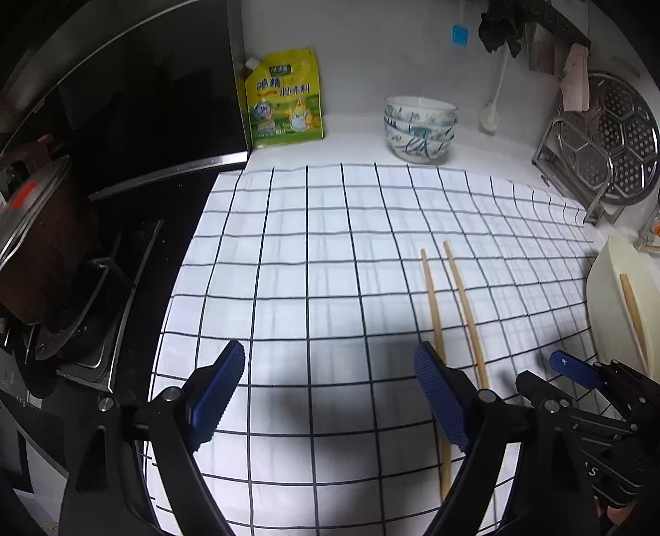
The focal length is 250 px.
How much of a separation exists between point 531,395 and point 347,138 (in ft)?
1.512

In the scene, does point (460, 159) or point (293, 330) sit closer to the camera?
point (293, 330)

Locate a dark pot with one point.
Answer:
[37, 248]

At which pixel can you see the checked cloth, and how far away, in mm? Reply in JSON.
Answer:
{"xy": [330, 268], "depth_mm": 243}

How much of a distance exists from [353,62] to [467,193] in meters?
0.292

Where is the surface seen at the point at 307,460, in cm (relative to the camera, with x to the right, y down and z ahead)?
(-1.5, 13.1, 14.5)

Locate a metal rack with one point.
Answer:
(577, 182)

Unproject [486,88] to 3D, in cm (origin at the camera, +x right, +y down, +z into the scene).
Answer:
(31.5, -37.8, 32.4)

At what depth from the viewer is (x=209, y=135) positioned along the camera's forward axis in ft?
1.083

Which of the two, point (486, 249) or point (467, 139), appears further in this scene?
point (467, 139)

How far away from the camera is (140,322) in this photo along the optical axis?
205 millimetres

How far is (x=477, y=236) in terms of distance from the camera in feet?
0.899

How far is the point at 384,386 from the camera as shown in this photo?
0.591ft

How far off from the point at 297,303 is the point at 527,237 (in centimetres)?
33.1

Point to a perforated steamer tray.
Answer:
(618, 144)

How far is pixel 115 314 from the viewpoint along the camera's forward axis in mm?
203

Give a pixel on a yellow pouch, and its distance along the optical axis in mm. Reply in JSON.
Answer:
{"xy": [285, 99], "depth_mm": 343}

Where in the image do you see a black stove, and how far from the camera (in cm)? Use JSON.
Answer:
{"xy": [124, 289], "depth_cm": 22.3}

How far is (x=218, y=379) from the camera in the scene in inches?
3.24

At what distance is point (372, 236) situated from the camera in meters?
0.267

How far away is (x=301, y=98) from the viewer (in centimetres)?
34.6

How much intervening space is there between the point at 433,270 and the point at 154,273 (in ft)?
1.005

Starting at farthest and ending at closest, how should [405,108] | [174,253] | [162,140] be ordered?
[162,140] → [405,108] → [174,253]
